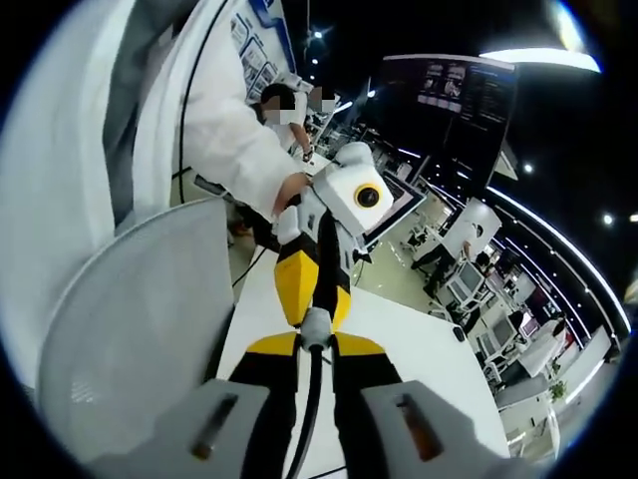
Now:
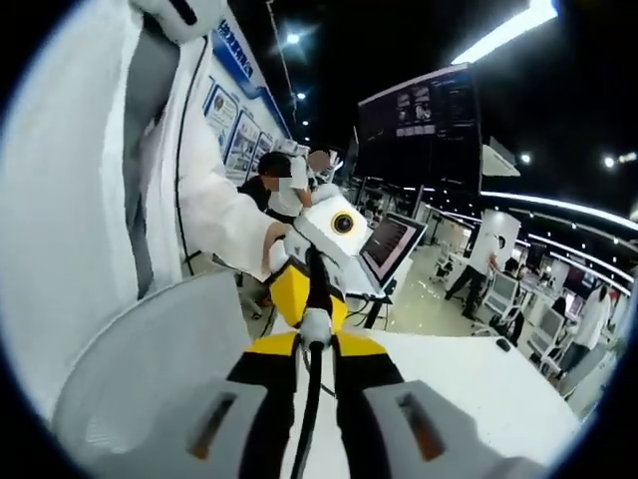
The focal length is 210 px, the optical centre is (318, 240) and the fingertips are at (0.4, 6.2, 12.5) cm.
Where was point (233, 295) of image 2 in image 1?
[222, 229]
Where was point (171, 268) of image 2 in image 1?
[158, 195]
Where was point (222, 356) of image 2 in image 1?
[204, 297]
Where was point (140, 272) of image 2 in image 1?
[115, 200]
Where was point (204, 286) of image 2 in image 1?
[193, 218]
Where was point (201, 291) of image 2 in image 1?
[190, 223]
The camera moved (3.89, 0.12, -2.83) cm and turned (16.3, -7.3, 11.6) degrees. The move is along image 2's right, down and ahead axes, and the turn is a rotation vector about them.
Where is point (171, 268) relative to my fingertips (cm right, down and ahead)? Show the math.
In image 1: (158, 195)
Lens distortion: too large to triangulate
Depth ≈ 23.7 cm
Right of the camera ≈ -20.2 cm
Down from the camera ≈ 3.9 cm
Offset = (right, down, depth) - fingertips = (-20.2, 3.9, 23.7) - (0.4, 6.2, 12.5) = (-20.6, -2.3, 11.2) cm
Between the fingers? no
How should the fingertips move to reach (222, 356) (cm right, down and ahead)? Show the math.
In image 1: (204, 297)
Lens distortion: too large to triangulate
Depth ≈ 28.2 cm
Right of the camera ≈ -15.8 cm
Down from the camera ≈ 19.1 cm
Offset = (right, down, depth) - fingertips = (-15.8, 19.1, 28.2) - (0.4, 6.2, 12.5) = (-16.2, 12.9, 15.7) cm
Between the fingers? no
